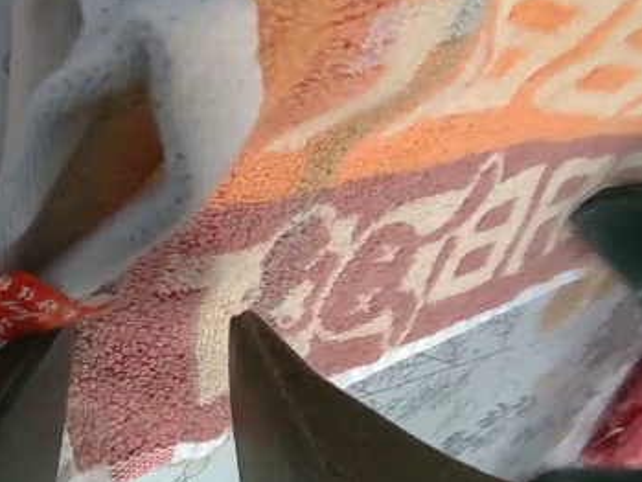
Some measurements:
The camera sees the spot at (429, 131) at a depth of 17.0 centimeters.
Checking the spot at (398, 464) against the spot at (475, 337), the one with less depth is the spot at (398, 464).
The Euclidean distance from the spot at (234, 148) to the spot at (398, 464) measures 4.2 centimeters.
